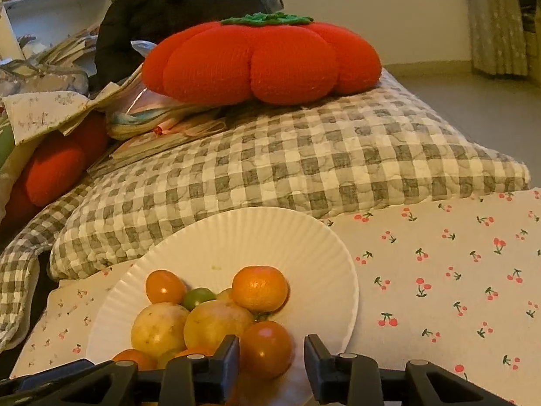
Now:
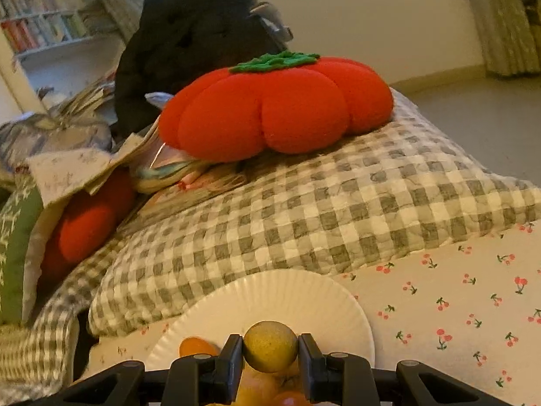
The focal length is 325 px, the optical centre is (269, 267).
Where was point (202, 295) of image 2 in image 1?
[172, 232]
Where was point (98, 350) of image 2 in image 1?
[57, 294]
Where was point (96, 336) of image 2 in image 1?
[56, 279]
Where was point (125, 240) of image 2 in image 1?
[93, 184]
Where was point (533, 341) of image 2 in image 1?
[512, 298]
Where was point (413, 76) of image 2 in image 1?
[398, 63]
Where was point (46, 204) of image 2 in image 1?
[18, 142]
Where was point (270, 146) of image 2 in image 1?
[256, 94]
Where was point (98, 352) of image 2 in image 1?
[57, 295]
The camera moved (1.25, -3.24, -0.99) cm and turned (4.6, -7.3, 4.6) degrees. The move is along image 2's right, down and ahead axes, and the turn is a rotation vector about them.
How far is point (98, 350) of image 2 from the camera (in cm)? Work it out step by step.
Same point in image 1: (57, 294)
Lens distortion: too large to triangulate
Depth ≈ 42.2 cm
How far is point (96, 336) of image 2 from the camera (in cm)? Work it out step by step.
Same point in image 1: (56, 279)
Lens distortion: too large to triangulate
Depth ≈ 44.1 cm
